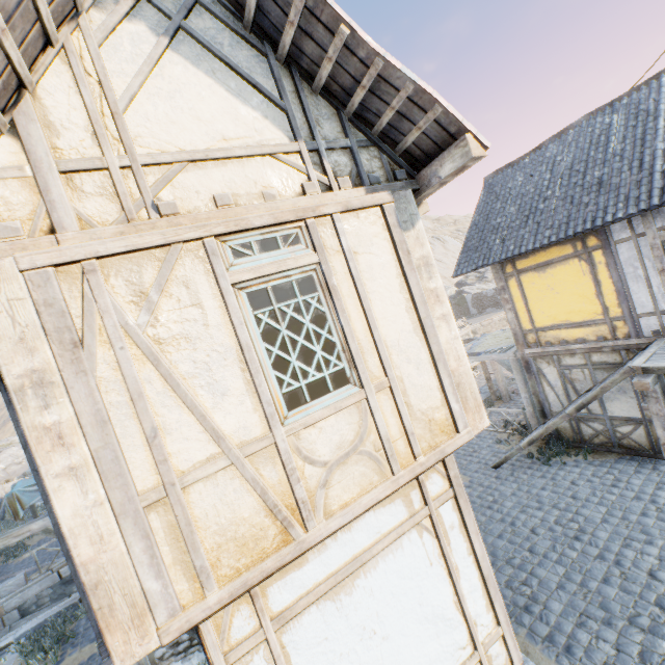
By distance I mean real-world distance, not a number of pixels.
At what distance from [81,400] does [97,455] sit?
0.41 metres

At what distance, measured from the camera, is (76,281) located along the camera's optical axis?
8.14ft

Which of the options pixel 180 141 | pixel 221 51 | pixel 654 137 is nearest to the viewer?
pixel 180 141

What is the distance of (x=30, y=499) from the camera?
16.6 meters

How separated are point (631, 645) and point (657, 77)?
39.1 ft

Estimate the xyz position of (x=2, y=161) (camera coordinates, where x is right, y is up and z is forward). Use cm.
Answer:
(-244, 127, 246)

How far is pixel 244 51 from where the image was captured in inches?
133

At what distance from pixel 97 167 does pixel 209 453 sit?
8.15 feet

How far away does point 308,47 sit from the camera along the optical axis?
3.32 metres

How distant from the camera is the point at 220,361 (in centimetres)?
285

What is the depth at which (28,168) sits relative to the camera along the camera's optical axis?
252 centimetres

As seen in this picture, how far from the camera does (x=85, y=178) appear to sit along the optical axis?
2670mm

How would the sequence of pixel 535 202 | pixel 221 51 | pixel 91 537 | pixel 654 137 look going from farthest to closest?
pixel 535 202 → pixel 654 137 → pixel 221 51 → pixel 91 537

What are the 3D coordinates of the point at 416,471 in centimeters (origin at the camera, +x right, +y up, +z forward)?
(88, -145, 349)

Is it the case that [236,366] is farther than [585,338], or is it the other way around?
[585,338]

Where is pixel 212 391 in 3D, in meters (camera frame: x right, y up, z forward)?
(-1.01, -0.49, 2.79)

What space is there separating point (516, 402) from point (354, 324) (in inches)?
526

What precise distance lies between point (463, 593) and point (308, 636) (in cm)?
193

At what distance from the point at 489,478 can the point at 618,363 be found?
452 cm

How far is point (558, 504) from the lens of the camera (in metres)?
7.83

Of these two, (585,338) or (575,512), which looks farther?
(585,338)

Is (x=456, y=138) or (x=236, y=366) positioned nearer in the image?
(x=236, y=366)

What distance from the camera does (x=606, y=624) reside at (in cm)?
514
